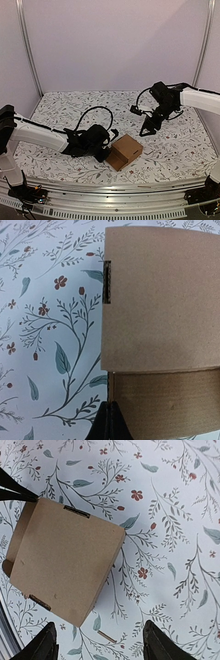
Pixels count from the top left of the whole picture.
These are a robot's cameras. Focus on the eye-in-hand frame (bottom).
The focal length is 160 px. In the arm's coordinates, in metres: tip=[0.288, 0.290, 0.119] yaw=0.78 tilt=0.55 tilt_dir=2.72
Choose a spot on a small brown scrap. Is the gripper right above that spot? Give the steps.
Small brown scrap: at (106, 636)
Where the gripper would land: (117, 594)
Error right in the image ~ -0.016 m
Error up in the image ~ -0.063 m
Image right, in the arm's axes = (cos(yaw), sin(yaw)) = (cos(0.78), sin(0.78)) = (0.711, 0.703)
Image up, in the arm's axes = (-sin(yaw), cos(yaw)) = (-0.703, 0.711)
Move = error right * image right + error up * image up = -0.016 * (0.711, 0.703) + (-0.063) * (-0.703, 0.711) = (0.033, -0.056) m
Target = tip + move = (0.288, 0.290) + (0.033, -0.056) = (0.321, 0.234) m
Length of the move = sqrt(0.033**2 + (-0.056)**2) = 0.065 m
Lined up (within 0.02 m)? 0.065 >= 0.02, so no
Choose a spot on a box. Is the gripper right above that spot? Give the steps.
Box: at (65, 559)
Where the gripper would land: (117, 594)
Error right in the image ~ -0.044 m
Error up in the image ~ 0.048 m
Image right, in the arm's axes = (cos(yaw), sin(yaw)) = (cos(0.78), sin(0.78)) = (0.711, 0.703)
Image up, in the arm's axes = (-sin(yaw), cos(yaw)) = (-0.703, 0.711)
Move = error right * image right + error up * image up = -0.044 * (0.711, 0.703) + 0.048 * (-0.703, 0.711) = (-0.065, 0.003) m
Target = tip + move = (0.288, 0.290) + (-0.065, 0.003) = (0.223, 0.293) m
Length of the move = sqrt((-0.065)**2 + 0.003**2) = 0.065 m
Lined up (within 0.02 m)? 0.065 >= 0.02, so no
